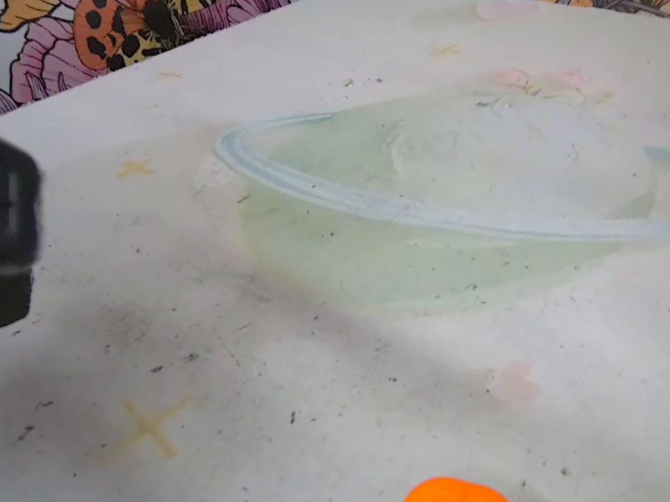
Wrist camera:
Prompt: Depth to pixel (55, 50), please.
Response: 20.2 inches

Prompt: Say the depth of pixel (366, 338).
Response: 7.9 inches

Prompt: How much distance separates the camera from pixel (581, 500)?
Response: 5.2 inches

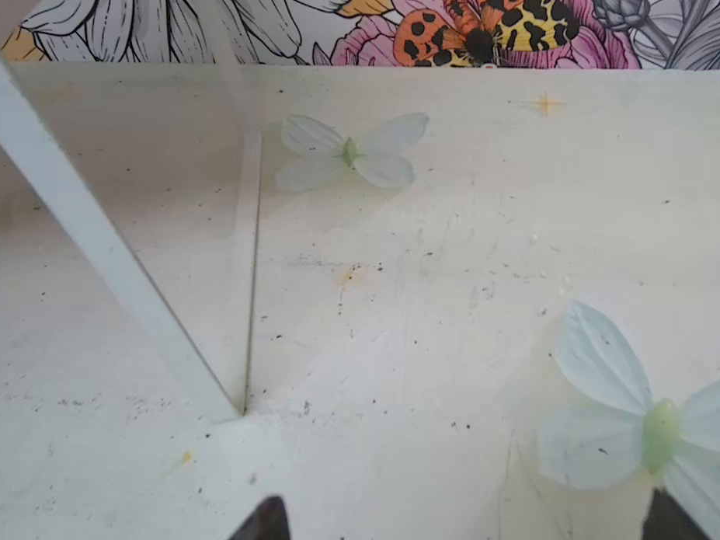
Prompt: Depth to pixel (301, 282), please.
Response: 11.0 inches

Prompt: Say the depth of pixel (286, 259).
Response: 11.6 inches

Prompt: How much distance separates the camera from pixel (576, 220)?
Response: 10.9 inches

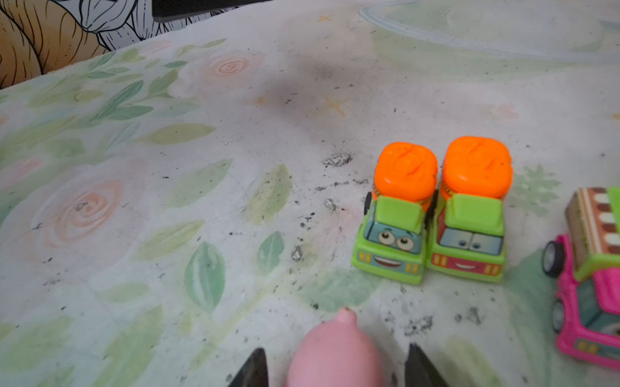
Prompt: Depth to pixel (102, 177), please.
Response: 8.5 inches

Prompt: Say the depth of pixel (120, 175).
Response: 8.4 inches

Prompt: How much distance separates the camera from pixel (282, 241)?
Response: 5.8 inches

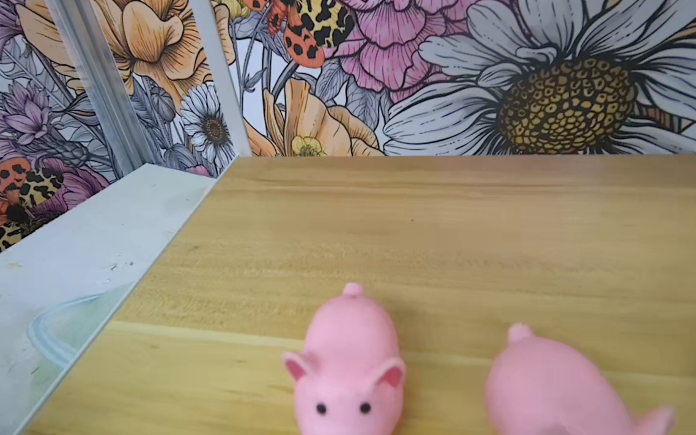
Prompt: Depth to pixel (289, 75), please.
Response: 19.8 inches

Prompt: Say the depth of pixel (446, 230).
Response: 7.5 inches

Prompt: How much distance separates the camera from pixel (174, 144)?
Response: 26.6 inches

